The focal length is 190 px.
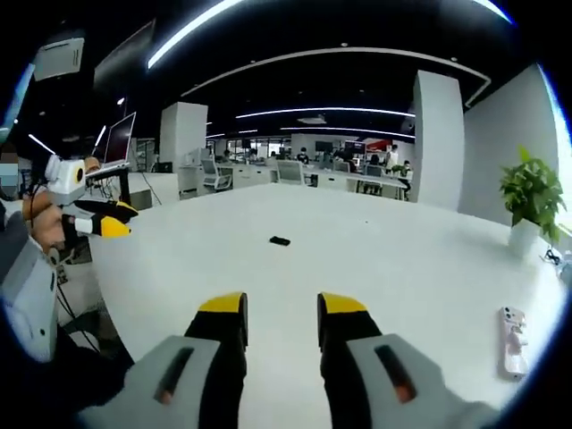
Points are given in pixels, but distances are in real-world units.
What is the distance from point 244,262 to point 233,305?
233 millimetres

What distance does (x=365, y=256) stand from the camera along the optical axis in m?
0.35

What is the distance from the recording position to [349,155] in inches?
183.58

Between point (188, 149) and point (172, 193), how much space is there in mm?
3111

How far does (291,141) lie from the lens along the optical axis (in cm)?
505.0

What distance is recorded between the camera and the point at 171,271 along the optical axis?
0.26 meters

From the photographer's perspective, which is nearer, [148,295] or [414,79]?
[148,295]

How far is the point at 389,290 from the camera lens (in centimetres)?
24.0

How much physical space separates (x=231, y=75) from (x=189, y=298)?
4404 mm

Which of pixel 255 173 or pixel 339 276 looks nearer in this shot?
pixel 339 276

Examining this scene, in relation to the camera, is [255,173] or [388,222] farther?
[255,173]

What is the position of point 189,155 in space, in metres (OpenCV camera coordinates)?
(-2.516, -1.519, 4.367)

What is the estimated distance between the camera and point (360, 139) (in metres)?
4.66

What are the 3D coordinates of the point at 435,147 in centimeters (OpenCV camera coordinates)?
(207.8, -90.6, 187.0)

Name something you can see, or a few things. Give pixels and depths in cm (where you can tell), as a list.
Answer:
- white pillar (438,140): 182.0 cm
- phone (513,329)
- plant (530,191)

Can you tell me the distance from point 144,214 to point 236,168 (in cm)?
296.8

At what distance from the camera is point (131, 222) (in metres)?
0.45

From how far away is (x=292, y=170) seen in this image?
8.768ft
